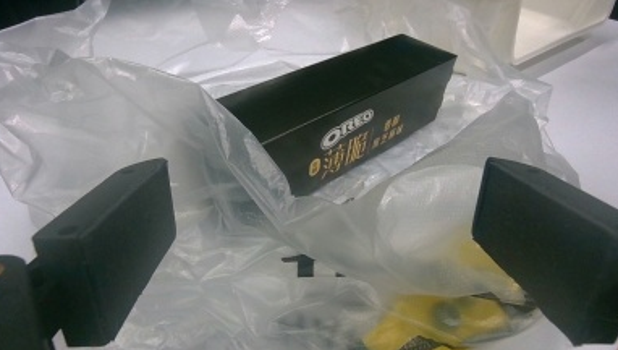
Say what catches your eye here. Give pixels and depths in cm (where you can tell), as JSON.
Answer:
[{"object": "crumpled clear plastic bag", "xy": [117, 109]}, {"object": "black Oreo box", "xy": [345, 112], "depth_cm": 18.9}]

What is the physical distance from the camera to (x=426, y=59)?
23.6cm

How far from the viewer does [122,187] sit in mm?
78

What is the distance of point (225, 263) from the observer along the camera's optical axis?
0.137 meters

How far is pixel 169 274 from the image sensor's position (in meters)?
0.150

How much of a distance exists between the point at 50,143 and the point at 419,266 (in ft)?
0.453

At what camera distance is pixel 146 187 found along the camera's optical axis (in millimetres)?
82

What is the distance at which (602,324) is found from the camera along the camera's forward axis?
0.068 metres

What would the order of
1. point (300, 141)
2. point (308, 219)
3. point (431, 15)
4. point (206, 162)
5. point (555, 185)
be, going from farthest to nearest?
point (431, 15), point (300, 141), point (206, 162), point (308, 219), point (555, 185)

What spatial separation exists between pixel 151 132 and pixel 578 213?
12.9cm

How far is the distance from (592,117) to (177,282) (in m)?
0.360

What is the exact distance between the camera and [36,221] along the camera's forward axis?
0.185m

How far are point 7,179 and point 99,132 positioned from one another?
0.045 m

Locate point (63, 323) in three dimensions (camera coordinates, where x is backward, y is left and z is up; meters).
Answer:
(-0.064, 0.046, -0.028)

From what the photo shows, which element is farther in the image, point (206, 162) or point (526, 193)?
point (206, 162)

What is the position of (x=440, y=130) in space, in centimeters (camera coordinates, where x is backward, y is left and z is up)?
(-26.7, -9.9, 3.3)

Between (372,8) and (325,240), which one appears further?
(372,8)

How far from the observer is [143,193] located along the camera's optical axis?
3.17 inches
